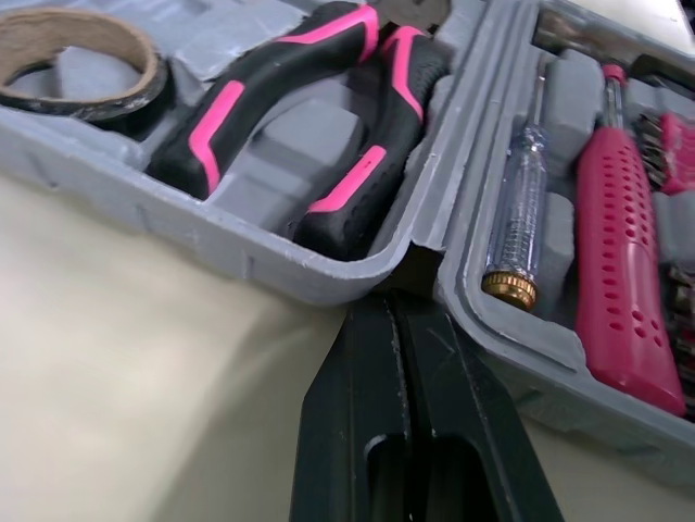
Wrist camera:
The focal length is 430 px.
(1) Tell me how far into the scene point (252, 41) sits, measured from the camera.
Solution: approximately 11.9cm
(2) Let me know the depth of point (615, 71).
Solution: approximately 16.8cm
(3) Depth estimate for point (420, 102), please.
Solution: approximately 12.0cm
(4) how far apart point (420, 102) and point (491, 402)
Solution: approximately 8.8cm
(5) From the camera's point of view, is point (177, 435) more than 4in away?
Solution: no
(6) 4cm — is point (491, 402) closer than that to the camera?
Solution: no
